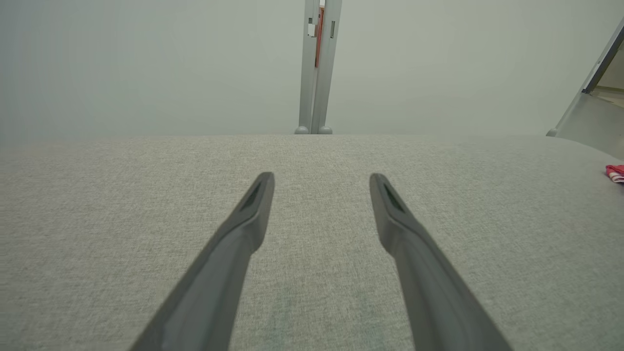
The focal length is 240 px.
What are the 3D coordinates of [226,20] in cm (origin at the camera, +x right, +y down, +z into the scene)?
(-18.2, -31.2, 49.6)

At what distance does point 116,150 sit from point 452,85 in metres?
0.80

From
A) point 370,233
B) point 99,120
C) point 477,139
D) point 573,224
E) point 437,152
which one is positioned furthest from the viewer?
point 99,120

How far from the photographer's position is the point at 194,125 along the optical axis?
1.988ft

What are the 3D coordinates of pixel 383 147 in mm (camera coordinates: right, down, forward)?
(98, -28, 330)

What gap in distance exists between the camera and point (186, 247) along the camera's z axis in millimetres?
166

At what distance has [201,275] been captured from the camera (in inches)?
2.38

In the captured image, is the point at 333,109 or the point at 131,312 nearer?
the point at 131,312

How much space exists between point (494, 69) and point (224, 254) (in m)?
0.91

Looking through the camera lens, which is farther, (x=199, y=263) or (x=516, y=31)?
(x=516, y=31)

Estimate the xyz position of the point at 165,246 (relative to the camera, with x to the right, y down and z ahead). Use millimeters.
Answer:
(-103, 56, 165)

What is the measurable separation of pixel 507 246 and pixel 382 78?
54.5cm

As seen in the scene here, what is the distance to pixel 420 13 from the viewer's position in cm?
56.4

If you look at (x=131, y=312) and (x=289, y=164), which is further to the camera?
(x=289, y=164)

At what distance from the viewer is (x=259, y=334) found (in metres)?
0.13

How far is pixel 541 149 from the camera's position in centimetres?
38.7

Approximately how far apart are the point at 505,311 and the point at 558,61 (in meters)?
0.99

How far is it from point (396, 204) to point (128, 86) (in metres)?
0.66

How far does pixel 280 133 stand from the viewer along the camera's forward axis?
2.201 ft

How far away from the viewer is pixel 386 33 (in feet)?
1.89

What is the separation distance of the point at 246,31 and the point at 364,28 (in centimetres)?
27.3

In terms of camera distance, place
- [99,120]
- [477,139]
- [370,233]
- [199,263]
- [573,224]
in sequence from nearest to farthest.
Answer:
[199,263] < [370,233] < [573,224] < [477,139] < [99,120]

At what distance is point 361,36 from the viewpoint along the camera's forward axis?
1.863 feet
